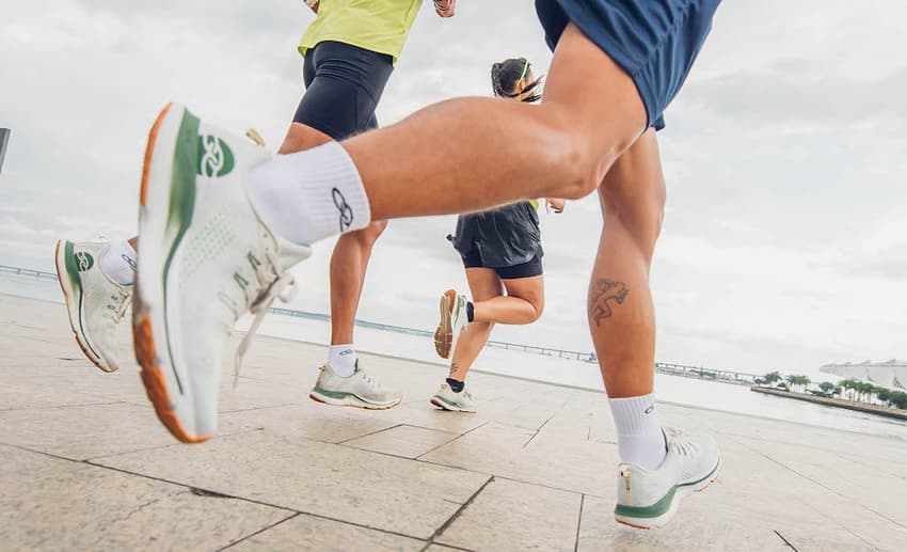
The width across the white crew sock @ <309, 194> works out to 9 centimetres.
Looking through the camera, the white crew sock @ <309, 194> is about 61 centimetres away.
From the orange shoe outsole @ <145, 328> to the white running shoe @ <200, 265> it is 7 centimetres.
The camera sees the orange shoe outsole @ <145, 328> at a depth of 56 centimetres.
